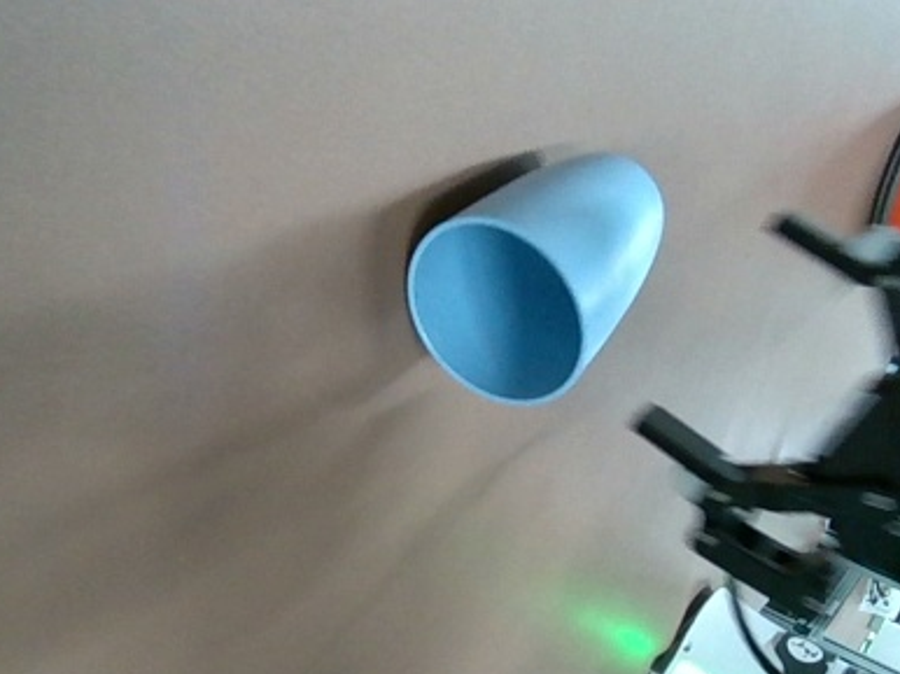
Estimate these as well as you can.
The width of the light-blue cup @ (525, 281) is 7.1 cm.
